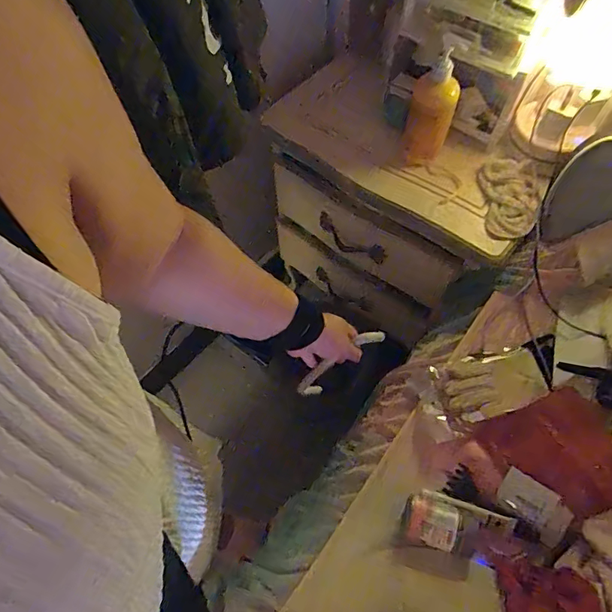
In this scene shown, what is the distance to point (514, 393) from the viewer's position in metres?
0.642

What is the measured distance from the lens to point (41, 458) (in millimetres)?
147

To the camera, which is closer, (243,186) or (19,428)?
(19,428)

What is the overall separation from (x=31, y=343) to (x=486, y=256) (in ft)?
2.289

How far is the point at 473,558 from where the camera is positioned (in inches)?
22.04

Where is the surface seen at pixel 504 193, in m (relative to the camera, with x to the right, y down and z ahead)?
(0.325, -0.184, 0.737)

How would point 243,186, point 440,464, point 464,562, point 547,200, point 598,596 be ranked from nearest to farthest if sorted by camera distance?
point 598,596 < point 464,562 < point 440,464 < point 547,200 < point 243,186

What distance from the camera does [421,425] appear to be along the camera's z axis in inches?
25.78

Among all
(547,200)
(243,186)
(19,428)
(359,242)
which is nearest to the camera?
(19,428)

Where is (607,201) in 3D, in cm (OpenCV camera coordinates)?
(45.2, -15.6, 67.5)

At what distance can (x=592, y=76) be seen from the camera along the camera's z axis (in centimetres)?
77.9

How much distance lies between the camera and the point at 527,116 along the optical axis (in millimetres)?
789

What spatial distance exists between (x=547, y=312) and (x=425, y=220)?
24.0 cm

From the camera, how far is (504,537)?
58.0cm

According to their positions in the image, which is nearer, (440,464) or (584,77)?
(440,464)

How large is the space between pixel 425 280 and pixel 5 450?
0.789m

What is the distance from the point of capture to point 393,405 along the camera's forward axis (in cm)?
68.7

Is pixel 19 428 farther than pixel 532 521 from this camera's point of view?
No

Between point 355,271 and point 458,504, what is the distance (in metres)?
0.503

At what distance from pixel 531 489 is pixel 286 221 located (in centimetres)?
69.8

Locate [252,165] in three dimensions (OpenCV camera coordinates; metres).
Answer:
(-0.115, -0.306, 0.977)

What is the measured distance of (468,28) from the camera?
0.704 metres

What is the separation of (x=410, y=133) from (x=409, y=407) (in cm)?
48.9
